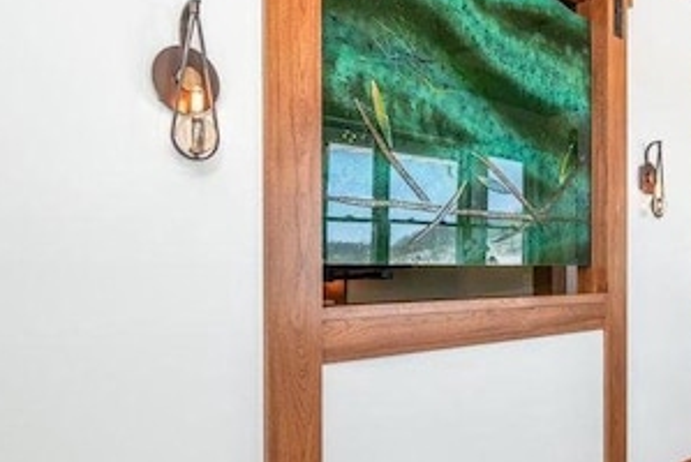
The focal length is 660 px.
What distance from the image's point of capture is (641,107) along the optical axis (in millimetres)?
3152

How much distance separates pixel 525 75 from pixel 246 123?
1346 mm

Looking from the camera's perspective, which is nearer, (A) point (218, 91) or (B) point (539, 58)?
(A) point (218, 91)

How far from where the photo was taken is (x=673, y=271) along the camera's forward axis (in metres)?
3.30

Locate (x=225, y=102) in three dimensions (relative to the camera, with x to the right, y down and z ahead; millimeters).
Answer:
(-291, -327, 1838)

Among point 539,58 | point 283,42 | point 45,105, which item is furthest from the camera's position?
point 539,58

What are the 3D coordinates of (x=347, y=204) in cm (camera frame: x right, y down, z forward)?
(2, -8, 215)

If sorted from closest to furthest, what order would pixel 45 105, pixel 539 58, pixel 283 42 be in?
pixel 45 105
pixel 283 42
pixel 539 58

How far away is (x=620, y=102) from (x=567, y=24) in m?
0.46

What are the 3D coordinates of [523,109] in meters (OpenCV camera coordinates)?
(0.75, -0.51, 2.69)

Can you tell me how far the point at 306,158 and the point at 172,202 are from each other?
400mm

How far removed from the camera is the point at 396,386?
7.00ft

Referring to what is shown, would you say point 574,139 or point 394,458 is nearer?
point 394,458

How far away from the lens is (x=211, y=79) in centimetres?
179

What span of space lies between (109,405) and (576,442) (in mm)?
1942

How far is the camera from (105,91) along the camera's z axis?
1.69 metres

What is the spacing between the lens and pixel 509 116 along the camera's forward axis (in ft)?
8.65

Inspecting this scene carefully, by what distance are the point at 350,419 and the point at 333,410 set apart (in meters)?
0.07

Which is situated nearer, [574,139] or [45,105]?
[45,105]

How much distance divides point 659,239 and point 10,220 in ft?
9.37

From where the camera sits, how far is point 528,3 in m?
2.70

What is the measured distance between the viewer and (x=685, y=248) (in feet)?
11.1

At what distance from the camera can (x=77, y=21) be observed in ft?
5.46
